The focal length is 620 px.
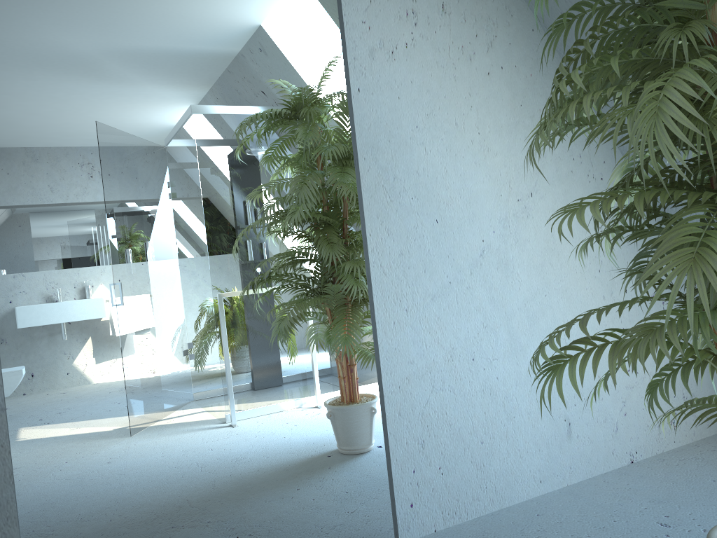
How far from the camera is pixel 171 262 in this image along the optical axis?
181 centimetres

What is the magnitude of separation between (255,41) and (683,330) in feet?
4.88

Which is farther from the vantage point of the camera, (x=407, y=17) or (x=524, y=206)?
(x=524, y=206)

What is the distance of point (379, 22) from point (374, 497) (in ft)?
5.30

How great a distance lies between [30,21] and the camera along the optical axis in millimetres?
1673

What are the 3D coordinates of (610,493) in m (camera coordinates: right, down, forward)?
(0.95, 0.84, 2.33)

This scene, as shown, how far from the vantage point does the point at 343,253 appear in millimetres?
2063

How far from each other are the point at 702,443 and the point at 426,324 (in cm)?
153

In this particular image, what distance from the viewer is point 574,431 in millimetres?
2471

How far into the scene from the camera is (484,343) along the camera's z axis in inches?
90.2

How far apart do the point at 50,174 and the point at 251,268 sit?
0.61 m

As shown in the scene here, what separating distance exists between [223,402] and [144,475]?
29 centimetres

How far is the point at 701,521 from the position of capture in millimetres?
2030

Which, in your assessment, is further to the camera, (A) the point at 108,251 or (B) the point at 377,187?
(B) the point at 377,187

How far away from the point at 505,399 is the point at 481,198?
76 centimetres

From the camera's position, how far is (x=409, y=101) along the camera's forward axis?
7.17 feet

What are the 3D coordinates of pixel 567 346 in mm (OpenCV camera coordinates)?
(453, 168, 1346)

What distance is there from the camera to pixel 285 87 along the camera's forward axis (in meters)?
1.99

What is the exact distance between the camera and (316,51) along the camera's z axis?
2.05 meters

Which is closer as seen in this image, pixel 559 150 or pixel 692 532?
pixel 692 532

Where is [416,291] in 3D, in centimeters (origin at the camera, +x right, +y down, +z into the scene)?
(20, 8, 217)

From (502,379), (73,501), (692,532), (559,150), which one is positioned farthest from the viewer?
(559,150)

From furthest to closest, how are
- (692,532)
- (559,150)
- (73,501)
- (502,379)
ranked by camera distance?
(559,150) > (502,379) > (692,532) > (73,501)
